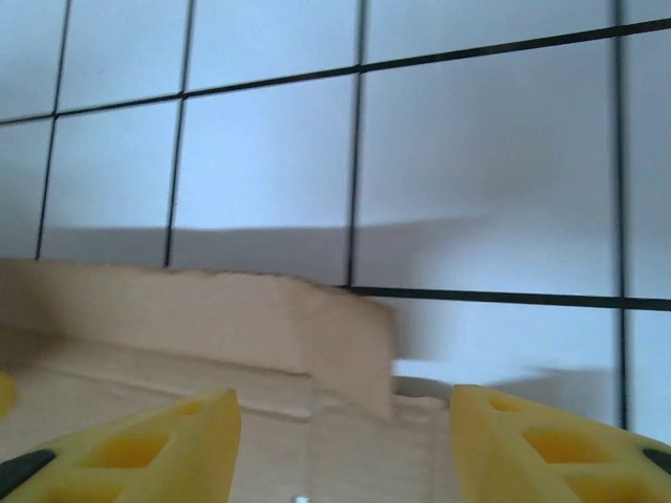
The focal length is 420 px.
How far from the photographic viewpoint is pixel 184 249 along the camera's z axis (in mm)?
210

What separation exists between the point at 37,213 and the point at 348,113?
20.4cm

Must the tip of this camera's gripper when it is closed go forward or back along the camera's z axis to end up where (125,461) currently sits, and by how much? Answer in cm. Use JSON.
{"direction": "back", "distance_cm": 2.2}

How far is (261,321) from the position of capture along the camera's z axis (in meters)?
0.190

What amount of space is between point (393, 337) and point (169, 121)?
165 millimetres

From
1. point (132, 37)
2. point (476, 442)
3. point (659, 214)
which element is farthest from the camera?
point (132, 37)

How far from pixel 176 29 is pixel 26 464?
0.234 meters

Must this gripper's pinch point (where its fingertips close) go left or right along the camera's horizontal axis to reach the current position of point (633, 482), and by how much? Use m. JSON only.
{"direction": "right", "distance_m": 0.039}

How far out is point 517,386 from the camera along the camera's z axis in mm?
151

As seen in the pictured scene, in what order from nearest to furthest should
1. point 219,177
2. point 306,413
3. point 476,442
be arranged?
point 476,442 < point 306,413 < point 219,177

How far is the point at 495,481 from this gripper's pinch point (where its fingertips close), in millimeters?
35

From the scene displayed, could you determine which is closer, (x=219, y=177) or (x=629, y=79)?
(x=629, y=79)

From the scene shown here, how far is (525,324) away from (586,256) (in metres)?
0.032

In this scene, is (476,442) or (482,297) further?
(482,297)

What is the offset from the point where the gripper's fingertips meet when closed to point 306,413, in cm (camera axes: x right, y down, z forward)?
(-1.4, 3.3, 8.5)

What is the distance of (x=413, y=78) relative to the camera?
0.177 meters

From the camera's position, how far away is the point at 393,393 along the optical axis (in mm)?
166

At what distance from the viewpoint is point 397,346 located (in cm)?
16.7

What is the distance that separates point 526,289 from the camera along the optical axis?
153 mm

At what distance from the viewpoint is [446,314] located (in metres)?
0.162

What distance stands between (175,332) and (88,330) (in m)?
0.060

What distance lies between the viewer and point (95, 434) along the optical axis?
0.069 metres

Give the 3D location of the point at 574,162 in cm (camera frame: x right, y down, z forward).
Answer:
(8.8, -3.4, 15.2)

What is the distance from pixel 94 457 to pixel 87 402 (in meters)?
0.191

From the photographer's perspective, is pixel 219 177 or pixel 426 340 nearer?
pixel 426 340

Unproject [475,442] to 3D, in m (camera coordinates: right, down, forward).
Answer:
(0.026, 0.035, 0.077)

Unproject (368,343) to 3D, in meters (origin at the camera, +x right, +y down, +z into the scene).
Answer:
(0.014, 0.036, 0.171)
